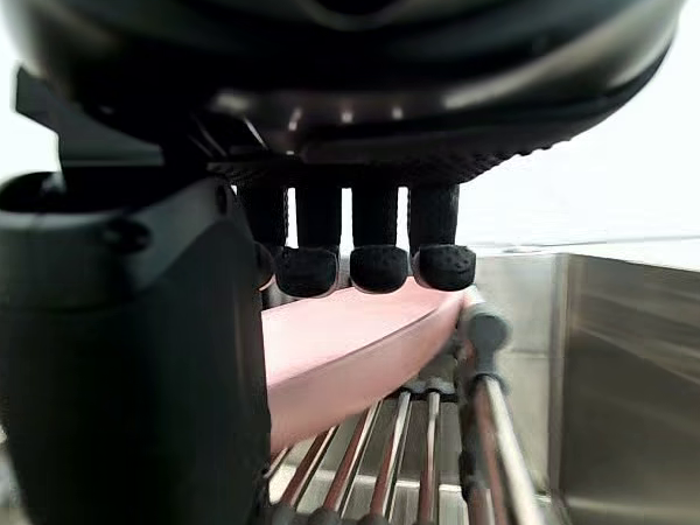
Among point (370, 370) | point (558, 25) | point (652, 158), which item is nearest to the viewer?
point (558, 25)

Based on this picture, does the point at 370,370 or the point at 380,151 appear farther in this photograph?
the point at 370,370

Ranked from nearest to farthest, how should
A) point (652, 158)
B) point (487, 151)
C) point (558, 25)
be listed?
1. point (558, 25)
2. point (487, 151)
3. point (652, 158)

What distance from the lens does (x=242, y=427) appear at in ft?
0.20

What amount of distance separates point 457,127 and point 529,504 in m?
0.08

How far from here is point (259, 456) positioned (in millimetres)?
68

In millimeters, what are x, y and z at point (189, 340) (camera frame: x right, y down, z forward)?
(-23, 11, 50)

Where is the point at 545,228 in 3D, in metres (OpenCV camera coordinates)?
(0.220, -0.038, 0.397)

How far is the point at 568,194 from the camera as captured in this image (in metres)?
0.39

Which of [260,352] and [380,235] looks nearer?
[260,352]

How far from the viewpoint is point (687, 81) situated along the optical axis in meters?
0.36

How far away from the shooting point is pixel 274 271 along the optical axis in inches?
4.59

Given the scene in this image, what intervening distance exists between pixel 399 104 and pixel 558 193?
40.8 centimetres

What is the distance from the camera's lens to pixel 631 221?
0.38m

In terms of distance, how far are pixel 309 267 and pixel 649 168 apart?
16.80 inches

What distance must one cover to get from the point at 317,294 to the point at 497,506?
0.238 feet

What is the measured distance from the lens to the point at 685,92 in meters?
0.36

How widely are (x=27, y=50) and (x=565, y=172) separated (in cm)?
44.8

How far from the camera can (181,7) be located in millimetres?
42

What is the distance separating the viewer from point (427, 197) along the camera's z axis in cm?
12.0

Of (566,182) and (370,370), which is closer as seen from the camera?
(370,370)

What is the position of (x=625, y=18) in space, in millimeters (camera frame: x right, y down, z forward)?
(33, -30, 42)

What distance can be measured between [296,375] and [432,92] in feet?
0.33
